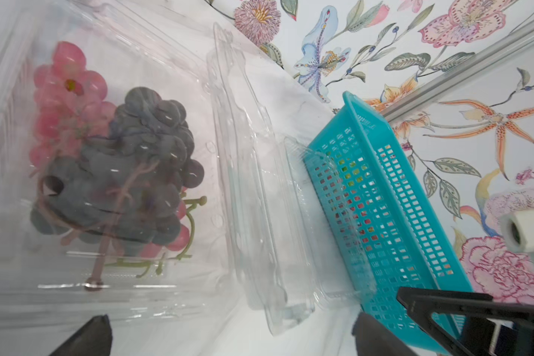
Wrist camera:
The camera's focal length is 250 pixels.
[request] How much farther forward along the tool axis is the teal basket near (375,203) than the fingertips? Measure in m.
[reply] 0.216 meters
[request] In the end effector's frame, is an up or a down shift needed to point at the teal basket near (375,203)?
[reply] Down
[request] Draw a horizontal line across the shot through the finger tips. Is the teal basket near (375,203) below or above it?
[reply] Above
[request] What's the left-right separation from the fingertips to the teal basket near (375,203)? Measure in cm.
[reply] Right by 18.1 centimeters
